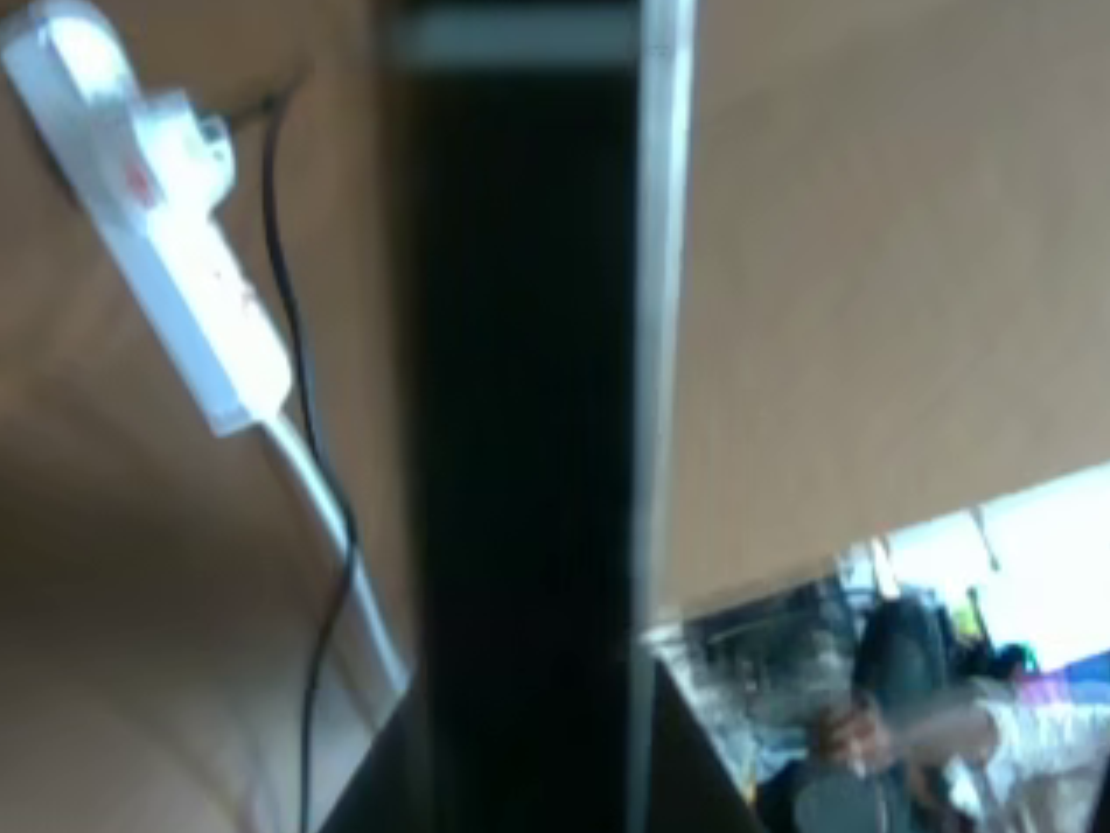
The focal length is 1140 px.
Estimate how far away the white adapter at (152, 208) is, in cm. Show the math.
Physical size ≈ 6.9 cm
Opposite edges: (104, 237), (234, 161)
Size in pixels = √((234 − 104)² + (237 − 161)²) = 151 px
Distance from the camera = focal length × physical size ÷ size in pixels = 1140 × 6.9 ÷ 151 = 52.1 cm
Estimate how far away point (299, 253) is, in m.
0.705
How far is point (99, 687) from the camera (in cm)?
42.2
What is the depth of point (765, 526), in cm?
98.6
